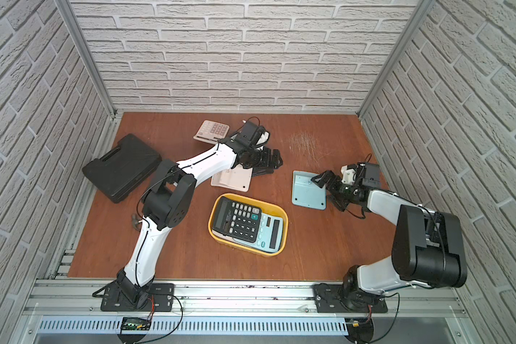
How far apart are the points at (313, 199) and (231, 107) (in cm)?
56.0
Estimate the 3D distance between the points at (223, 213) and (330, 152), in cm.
53.6
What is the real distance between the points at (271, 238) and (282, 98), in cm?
63.9
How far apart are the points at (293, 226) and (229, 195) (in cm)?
24.4
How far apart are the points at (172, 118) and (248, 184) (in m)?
0.50
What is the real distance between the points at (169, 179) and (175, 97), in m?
0.67
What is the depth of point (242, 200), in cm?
89.3
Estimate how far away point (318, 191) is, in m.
0.95
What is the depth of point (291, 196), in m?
0.96
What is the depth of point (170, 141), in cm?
112.5
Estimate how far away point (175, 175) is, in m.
0.60
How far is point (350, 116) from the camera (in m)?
1.24
